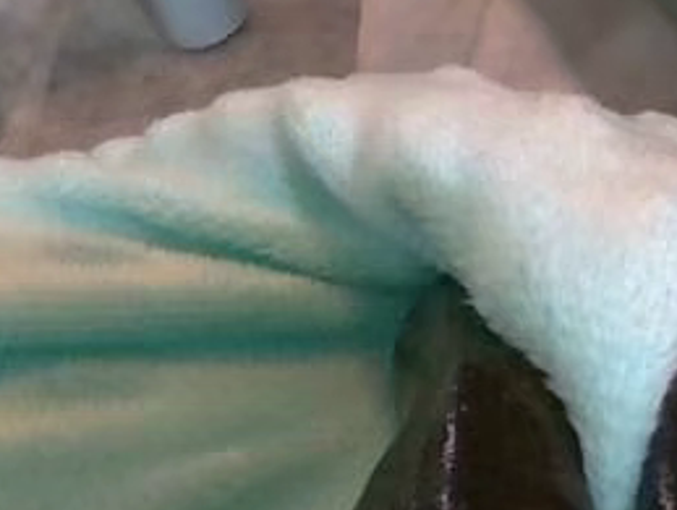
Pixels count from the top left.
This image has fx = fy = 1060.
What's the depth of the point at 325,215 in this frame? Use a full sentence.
The point at 325,215 has a depth from the camera of 0.110 meters.
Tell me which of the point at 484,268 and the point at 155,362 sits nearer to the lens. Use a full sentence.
Of the point at 484,268 and the point at 155,362, the shallower in depth is the point at 484,268.
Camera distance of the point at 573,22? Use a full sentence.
Along the camera's viewing axis, the point at 573,22 is 1.029 meters out.
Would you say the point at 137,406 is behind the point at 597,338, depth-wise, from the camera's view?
yes
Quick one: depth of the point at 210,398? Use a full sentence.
In this image, the depth of the point at 210,398 is roughly 0.111 meters.
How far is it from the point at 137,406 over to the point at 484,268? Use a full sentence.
distance from the point at 137,406 to the point at 484,268 is roughly 0.047 meters
